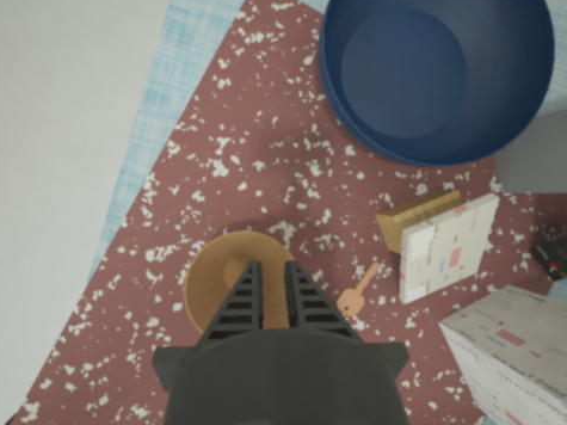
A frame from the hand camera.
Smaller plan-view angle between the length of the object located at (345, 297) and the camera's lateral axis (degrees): 53
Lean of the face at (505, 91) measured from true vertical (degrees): 34
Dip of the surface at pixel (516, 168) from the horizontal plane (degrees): 90
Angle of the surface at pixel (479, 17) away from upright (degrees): 46
